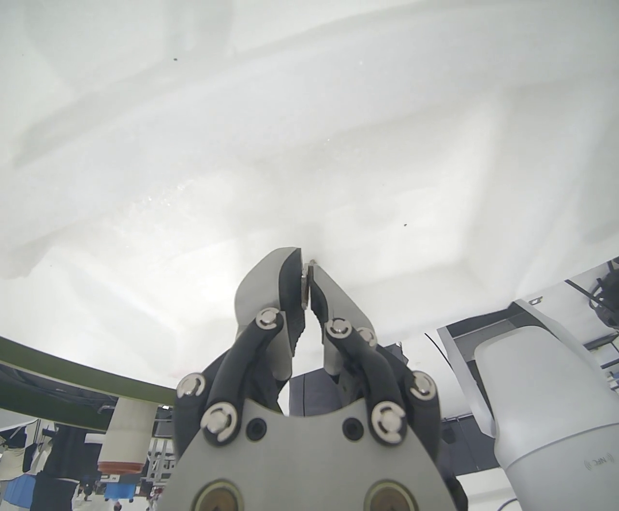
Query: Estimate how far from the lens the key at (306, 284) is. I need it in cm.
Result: approx. 12.2cm
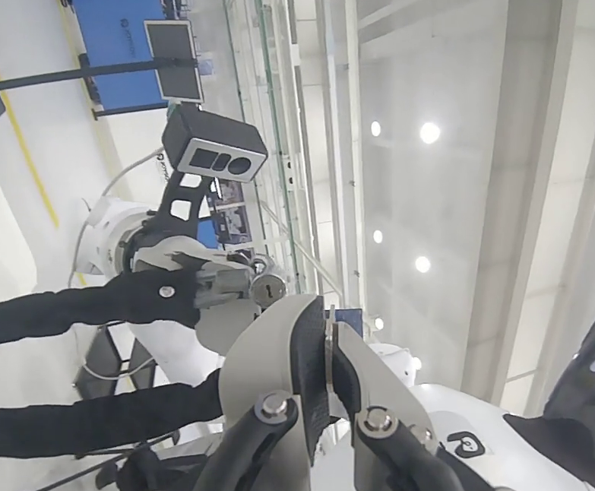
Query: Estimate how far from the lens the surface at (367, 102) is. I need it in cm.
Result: approx. 587.3cm
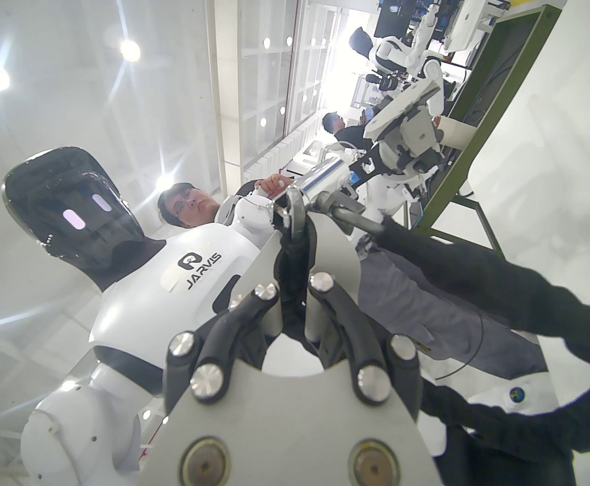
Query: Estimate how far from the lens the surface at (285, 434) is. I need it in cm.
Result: approx. 4.8cm
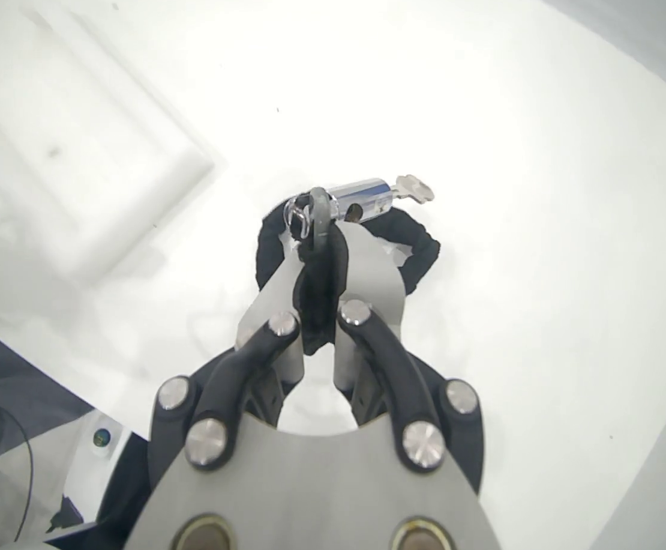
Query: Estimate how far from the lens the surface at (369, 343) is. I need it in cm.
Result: approx. 7.7cm
